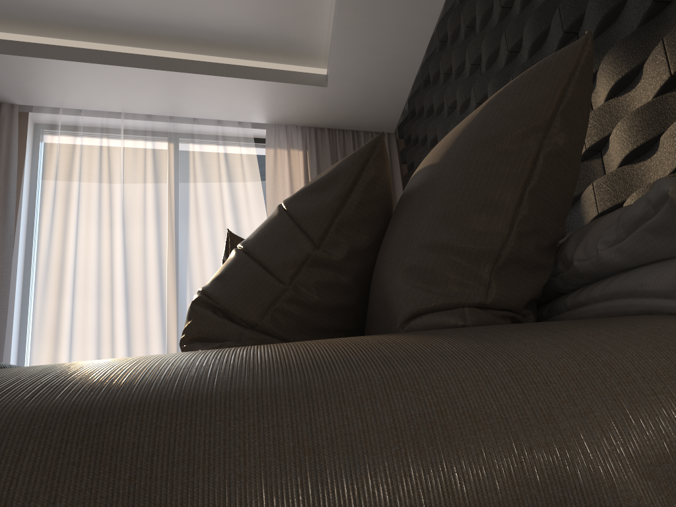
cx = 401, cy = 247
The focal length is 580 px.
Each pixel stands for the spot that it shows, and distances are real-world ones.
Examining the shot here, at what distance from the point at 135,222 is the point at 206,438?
139 inches

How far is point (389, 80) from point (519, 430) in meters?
3.47

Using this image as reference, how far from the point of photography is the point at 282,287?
3.45 ft

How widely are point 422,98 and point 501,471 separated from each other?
3.39 metres

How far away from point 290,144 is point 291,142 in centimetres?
2

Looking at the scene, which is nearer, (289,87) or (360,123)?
(289,87)

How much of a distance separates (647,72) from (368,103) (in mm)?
2687

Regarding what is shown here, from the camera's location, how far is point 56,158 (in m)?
3.59

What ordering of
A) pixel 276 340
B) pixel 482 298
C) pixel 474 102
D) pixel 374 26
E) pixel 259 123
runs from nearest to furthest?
pixel 482 298 → pixel 276 340 → pixel 474 102 → pixel 374 26 → pixel 259 123

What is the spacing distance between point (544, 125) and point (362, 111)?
10.6 ft

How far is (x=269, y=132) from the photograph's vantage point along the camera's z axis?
4084mm

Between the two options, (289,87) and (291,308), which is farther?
(289,87)

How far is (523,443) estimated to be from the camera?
412mm

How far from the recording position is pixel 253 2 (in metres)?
3.13

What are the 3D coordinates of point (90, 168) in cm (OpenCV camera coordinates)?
(-194, -49, 361)

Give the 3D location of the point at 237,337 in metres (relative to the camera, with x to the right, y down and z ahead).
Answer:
(-0.29, 0.16, 1.02)

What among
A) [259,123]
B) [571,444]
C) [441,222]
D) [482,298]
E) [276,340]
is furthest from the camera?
[259,123]

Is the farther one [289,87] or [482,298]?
[289,87]

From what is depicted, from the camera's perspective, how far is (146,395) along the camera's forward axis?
0.43 metres

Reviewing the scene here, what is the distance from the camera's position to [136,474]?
374mm

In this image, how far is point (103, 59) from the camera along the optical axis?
10.6ft

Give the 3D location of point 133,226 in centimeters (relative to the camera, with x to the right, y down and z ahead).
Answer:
(-165, -13, 357)

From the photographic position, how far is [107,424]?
40 centimetres
